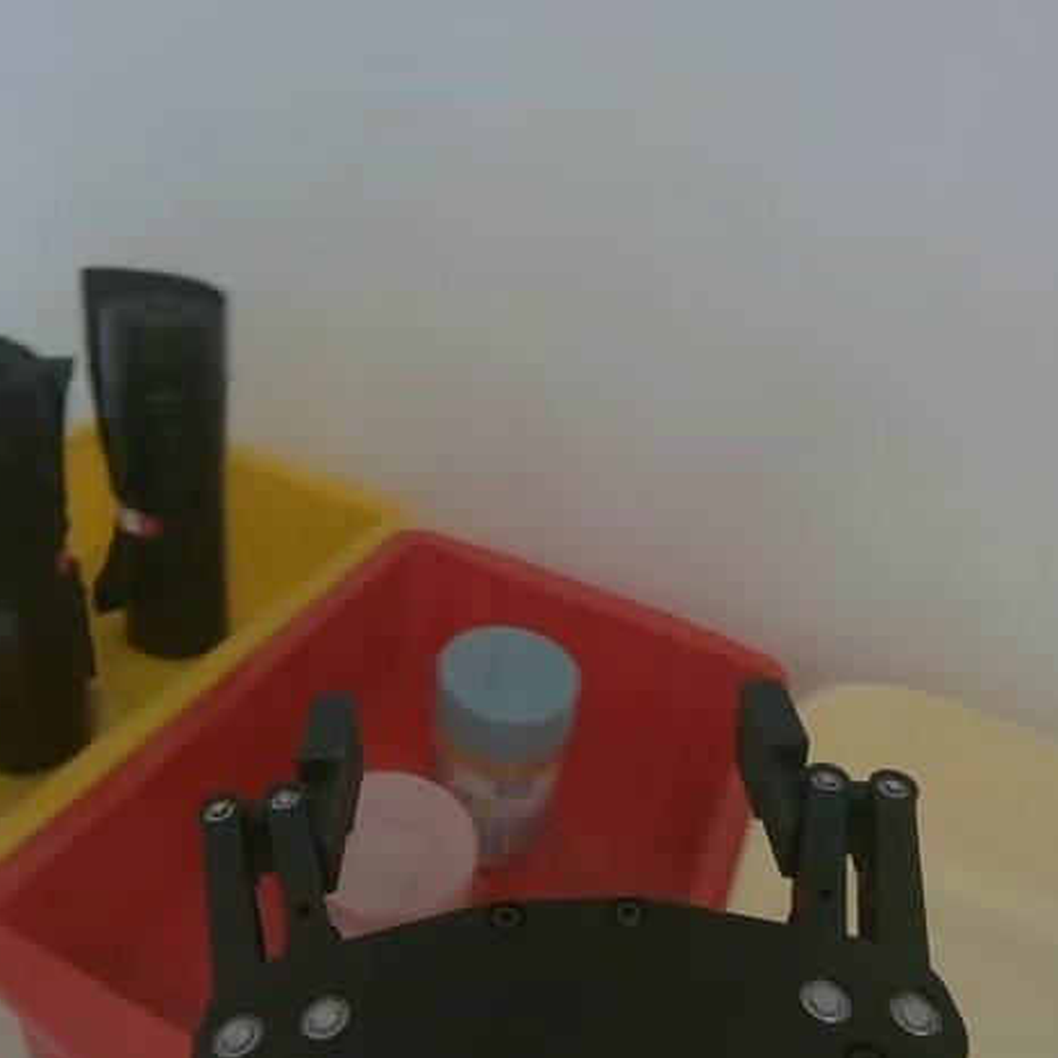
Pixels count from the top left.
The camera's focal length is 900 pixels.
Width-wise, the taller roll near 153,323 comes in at 1.7 inches.
